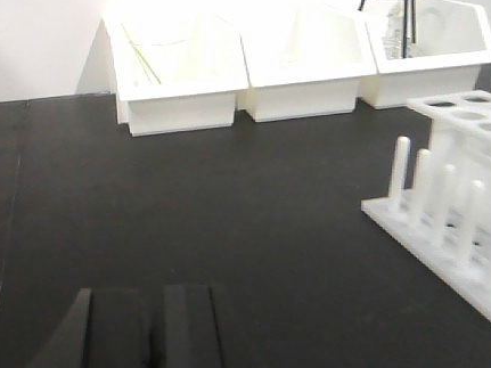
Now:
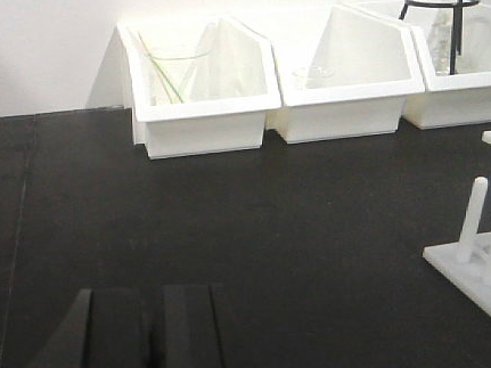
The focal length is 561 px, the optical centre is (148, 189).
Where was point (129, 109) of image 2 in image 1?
[114, 94]
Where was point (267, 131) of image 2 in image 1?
[238, 111]
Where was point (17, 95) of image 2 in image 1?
[11, 81]
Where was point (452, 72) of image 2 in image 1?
[404, 57]
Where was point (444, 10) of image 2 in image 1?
[397, 2]
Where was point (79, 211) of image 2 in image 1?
[68, 179]
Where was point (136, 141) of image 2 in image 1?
[120, 121]
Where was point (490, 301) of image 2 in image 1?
[412, 241]
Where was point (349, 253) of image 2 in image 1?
[300, 208]
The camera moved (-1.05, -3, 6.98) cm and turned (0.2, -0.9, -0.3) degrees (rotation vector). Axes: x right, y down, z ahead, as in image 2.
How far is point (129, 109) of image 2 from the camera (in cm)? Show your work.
Same point in image 1: (114, 94)
Lens distortion: small
Corrected for the turn = (114, 94) rotated by (-0.2, 0.9, 0.3) degrees = (123, 96)
Parallax in y = 96 − 109 = -13 px
Pixels from centre = 96 − 189 = -93 px
Depth = (focal length × move down − pixels from centre × move ahead) ÷ parallax = (561 × (-3) − (-93) × 6.98) ÷ (-13) = (-1683 − (-649.14)) ÷ (-13) = -1033.86 ÷ (-13) = 79.5 cm
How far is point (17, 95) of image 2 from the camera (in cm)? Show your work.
Same point in image 1: (11, 81)
Lens distortion: small
Corrected for the turn = (11, 81) rotated by (-0.2, 0.9, 0.3) degrees = (21, 83)
Parallax in y = 83 − 95 = -12 px
Pixels from centre = 83 − 189 = -106 px
Depth = (focal length × move down − pixels from centre × move ahead) ÷ parallax = (561 × (-3) − (-106) × 6.98) ÷ (-12) = (-1683 − (-739.88)) ÷ (-12) = -943.12 ÷ (-12) = 78.6 cm
